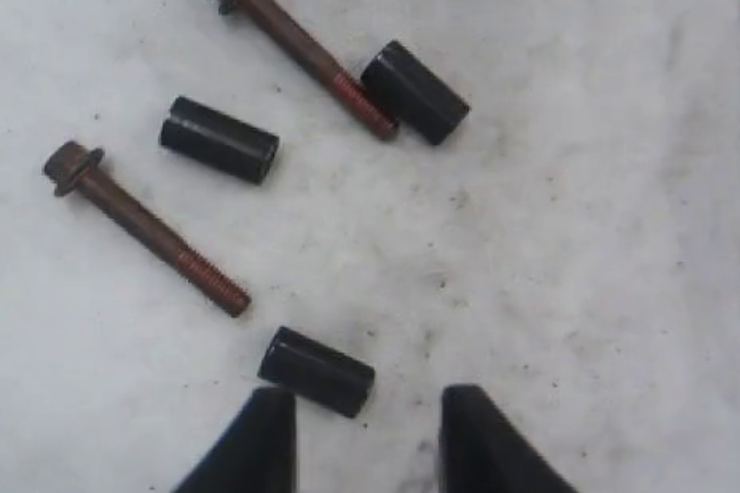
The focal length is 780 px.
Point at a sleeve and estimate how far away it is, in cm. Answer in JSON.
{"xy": [318, 374], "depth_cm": 23.9}
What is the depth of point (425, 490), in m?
0.26
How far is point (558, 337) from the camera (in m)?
0.26
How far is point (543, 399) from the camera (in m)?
0.26
